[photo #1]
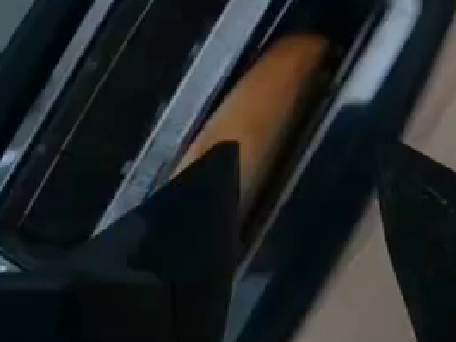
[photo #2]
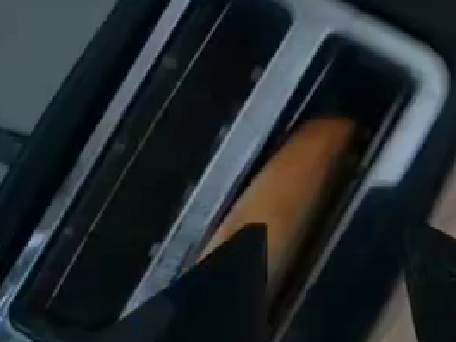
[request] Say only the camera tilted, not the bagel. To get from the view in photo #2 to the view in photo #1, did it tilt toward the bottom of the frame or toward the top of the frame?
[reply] Toward the bottom of the frame.
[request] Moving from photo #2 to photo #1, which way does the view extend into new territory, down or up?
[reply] Down.
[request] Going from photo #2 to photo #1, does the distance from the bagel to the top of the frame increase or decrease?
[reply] Decrease.
